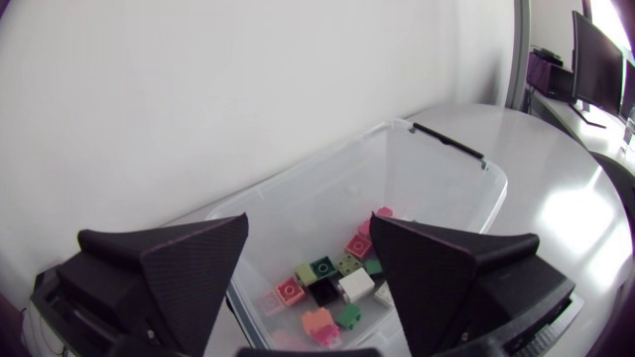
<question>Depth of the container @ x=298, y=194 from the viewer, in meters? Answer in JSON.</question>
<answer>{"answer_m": 0.253}</answer>
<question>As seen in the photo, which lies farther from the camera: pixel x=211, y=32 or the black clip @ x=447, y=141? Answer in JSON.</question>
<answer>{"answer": "pixel x=211, y=32"}</answer>
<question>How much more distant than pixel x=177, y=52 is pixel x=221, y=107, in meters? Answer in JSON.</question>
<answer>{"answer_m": 0.093}</answer>
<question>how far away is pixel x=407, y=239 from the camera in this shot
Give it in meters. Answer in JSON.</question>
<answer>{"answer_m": 0.073}</answer>
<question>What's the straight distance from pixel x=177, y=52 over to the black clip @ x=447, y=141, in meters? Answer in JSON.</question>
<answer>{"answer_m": 0.441}</answer>
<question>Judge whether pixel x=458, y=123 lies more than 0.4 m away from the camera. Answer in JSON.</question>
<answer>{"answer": true}</answer>
